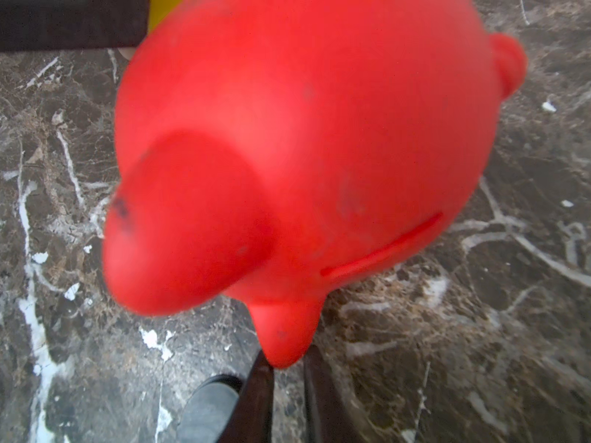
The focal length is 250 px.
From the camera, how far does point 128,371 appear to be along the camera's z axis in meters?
0.128

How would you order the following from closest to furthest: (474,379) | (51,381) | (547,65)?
(474,379) → (51,381) → (547,65)

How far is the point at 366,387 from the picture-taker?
11.2 cm

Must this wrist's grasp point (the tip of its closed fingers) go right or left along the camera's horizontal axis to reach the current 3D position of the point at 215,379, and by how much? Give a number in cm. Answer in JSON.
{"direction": "left", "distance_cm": 3.7}

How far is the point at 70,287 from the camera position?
0.149 metres

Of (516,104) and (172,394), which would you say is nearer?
(172,394)

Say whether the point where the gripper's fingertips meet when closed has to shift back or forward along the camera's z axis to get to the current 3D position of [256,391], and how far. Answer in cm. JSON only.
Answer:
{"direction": "back", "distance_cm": 2.4}

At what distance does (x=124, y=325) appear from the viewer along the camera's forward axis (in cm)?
13.6

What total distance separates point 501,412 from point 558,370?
2.9 cm

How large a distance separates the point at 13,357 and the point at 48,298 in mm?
33

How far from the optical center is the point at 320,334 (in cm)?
12.1

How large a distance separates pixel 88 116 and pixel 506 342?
0.307 meters

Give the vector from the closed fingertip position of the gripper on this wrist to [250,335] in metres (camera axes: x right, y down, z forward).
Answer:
(-0.020, 0.003, 0.030)

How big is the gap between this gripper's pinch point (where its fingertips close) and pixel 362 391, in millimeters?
41

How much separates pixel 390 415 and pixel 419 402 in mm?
13

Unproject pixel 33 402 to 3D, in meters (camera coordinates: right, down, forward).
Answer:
(-0.141, 0.091, 0.129)

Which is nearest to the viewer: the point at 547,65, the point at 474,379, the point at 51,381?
the point at 474,379

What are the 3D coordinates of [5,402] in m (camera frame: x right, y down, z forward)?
(-0.159, 0.093, 0.131)

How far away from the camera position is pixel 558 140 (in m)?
0.139

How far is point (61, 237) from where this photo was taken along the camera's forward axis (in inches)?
6.39

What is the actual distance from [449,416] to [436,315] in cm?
3.7

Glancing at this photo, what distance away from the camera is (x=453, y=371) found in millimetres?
110

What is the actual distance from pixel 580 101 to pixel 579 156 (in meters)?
0.035

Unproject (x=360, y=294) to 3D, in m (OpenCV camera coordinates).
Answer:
(0.032, 0.034, 0.125)

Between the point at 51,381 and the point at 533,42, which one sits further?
the point at 533,42

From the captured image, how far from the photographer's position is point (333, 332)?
0.396ft
